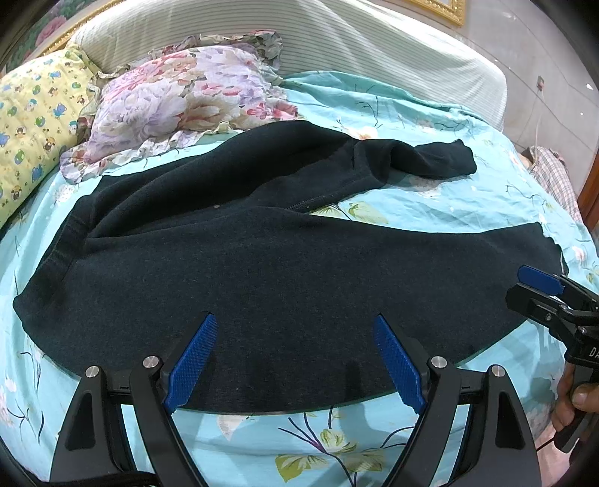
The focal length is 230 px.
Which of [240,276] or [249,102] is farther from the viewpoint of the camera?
[249,102]

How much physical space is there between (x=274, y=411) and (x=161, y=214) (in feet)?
0.668

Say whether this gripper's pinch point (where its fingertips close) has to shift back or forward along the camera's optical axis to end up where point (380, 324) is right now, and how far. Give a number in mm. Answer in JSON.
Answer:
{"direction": "back", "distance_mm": 24}

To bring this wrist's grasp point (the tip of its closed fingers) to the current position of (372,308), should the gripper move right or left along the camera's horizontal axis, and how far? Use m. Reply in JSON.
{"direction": "right", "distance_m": 0.058}

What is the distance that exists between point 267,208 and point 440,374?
18.5cm

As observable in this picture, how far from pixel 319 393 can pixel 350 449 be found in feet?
0.138

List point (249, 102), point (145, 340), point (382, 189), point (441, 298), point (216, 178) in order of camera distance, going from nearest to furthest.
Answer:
point (145, 340)
point (441, 298)
point (216, 178)
point (382, 189)
point (249, 102)

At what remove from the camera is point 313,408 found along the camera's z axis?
4.56 inches

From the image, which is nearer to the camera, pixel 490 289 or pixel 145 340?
pixel 145 340

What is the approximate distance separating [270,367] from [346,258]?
0.346 ft

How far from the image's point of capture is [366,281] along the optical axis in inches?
6.93

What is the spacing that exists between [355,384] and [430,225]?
19.4 centimetres

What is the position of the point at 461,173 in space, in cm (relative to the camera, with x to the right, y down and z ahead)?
(27.7, -13.4, 29.1)

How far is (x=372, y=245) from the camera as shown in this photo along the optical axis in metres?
0.198

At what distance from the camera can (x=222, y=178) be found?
0.717 feet

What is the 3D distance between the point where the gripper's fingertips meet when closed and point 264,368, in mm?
41

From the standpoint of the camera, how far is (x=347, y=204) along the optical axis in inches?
9.59

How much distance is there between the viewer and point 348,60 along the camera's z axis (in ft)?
1.287

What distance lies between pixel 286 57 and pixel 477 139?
0.562 metres

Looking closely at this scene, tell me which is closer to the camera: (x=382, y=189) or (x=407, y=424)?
(x=407, y=424)

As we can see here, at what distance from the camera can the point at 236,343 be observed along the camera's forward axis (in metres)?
0.141

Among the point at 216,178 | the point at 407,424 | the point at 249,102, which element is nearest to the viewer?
the point at 407,424

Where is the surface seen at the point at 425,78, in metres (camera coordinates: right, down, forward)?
(0.372, -0.498, 0.429)

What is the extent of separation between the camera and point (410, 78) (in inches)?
16.92

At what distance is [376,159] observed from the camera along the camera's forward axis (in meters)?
0.275

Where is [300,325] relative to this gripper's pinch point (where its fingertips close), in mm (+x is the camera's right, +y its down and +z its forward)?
(5, 13, 21)

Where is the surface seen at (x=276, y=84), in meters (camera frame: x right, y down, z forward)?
(-0.037, -0.366, 0.401)
